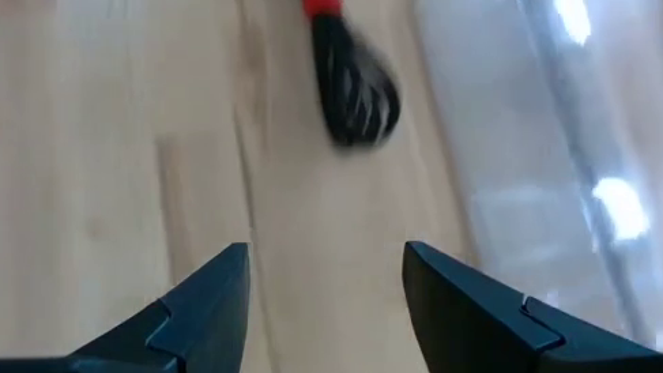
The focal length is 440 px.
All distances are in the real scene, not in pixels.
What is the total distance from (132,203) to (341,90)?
12.5 centimetres

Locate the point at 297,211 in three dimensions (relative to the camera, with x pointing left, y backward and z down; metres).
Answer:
(0.019, -0.243, 0.014)

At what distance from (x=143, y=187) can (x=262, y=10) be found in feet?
0.413

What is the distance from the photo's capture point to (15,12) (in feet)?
0.741

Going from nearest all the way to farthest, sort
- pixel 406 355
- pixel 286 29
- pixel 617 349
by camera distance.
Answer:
pixel 617 349
pixel 406 355
pixel 286 29

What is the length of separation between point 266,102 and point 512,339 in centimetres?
20.8

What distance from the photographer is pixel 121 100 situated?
0.758 ft

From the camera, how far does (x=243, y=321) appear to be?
0.094 meters

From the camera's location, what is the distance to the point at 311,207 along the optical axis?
0.245m

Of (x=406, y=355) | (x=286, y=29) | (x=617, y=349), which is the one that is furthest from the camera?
(x=286, y=29)

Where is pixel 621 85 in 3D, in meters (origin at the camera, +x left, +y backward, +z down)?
(-0.199, -0.322, -0.070)

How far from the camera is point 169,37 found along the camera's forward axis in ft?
0.805

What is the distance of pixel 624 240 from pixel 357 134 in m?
0.189

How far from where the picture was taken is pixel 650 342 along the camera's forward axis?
0.282 metres

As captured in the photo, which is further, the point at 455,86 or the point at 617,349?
the point at 455,86

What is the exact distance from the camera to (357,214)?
25.2 centimetres

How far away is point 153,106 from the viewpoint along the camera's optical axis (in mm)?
235

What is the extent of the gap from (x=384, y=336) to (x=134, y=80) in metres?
0.194

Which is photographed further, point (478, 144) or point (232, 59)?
point (478, 144)

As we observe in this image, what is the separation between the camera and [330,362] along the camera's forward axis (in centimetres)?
23.0

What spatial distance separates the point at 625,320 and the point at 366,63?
0.220 m

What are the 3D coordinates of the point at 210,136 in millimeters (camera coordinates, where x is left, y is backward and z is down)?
(66, -239, -27)

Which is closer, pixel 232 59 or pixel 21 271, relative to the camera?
pixel 21 271
